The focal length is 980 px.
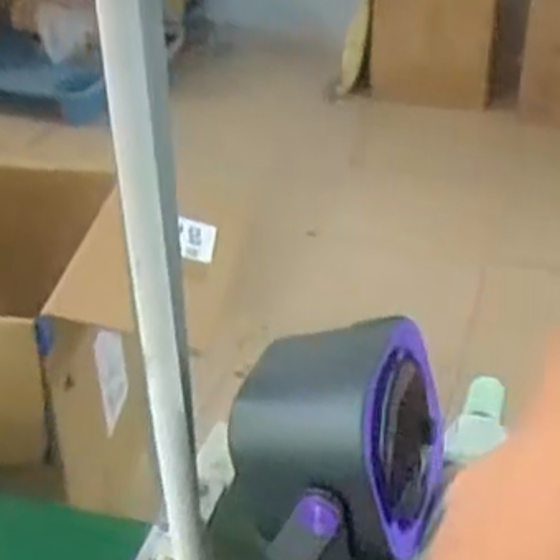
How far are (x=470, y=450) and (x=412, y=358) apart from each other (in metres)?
0.13

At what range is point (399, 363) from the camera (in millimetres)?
656

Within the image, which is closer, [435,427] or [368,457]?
[368,457]

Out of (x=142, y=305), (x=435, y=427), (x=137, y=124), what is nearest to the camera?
(x=137, y=124)

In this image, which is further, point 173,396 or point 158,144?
point 173,396

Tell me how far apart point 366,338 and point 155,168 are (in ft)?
0.66

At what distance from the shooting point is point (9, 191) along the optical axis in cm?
135.8

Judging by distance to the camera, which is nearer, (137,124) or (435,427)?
(137,124)

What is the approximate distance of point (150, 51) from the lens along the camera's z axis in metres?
0.51

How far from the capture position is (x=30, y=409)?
1.06 meters

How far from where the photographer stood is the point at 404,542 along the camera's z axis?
635 mm

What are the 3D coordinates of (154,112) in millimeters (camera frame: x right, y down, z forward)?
(-64, -85, 518)

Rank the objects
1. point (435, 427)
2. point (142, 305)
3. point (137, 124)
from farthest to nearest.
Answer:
1. point (435, 427)
2. point (142, 305)
3. point (137, 124)

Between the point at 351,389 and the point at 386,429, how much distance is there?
38 millimetres

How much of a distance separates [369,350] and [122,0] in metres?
0.28

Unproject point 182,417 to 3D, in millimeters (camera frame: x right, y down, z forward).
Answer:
(-61, 87, 619)

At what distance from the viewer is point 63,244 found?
4.522 ft

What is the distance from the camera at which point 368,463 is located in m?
0.63

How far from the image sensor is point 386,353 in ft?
2.13

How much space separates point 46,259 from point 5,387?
37.4 centimetres

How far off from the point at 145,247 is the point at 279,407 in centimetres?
15.3

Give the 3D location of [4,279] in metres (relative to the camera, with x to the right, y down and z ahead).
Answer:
(-0.383, 0.001, 1.414)
